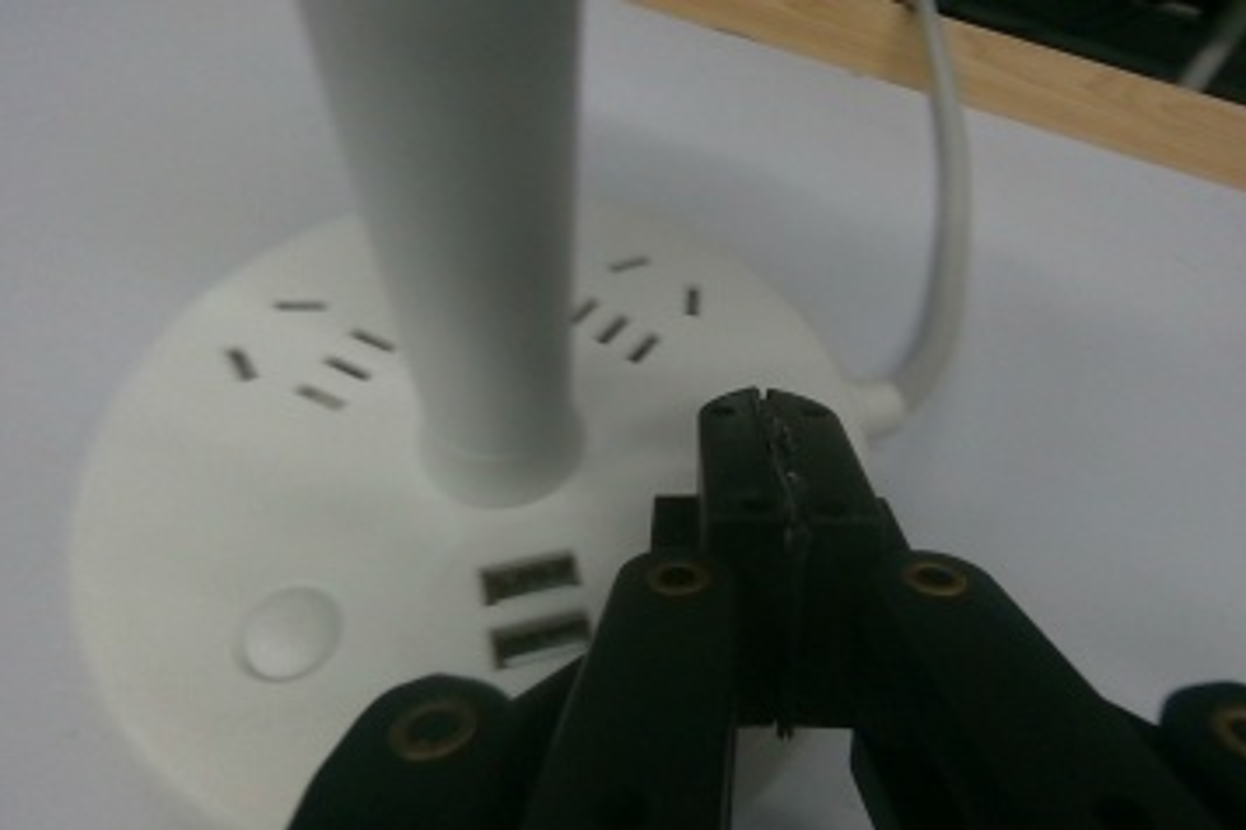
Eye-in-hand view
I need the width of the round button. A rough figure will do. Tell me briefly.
1 centimetre, roughly.
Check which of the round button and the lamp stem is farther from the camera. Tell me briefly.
The round button, I'd say.
